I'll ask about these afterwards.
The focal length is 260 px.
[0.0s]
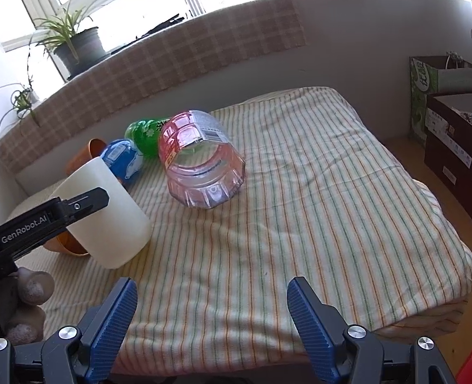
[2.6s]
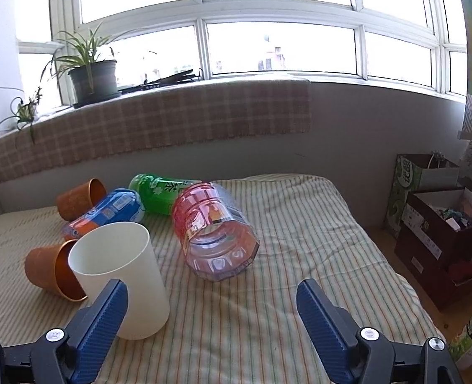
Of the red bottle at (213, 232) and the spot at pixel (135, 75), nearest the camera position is the red bottle at (213, 232).
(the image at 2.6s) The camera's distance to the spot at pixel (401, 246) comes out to 57.9 cm.
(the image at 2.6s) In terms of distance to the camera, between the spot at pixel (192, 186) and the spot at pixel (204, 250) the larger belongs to the spot at pixel (192, 186).
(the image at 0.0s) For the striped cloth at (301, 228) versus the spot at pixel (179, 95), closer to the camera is the striped cloth at (301, 228).
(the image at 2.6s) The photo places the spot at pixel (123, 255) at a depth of 22.0 cm.
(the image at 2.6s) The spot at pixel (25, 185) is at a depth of 55.3 cm.
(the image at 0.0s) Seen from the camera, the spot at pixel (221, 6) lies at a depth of 102.2 cm.
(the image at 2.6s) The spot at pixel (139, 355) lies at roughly 18.6 cm from the camera.
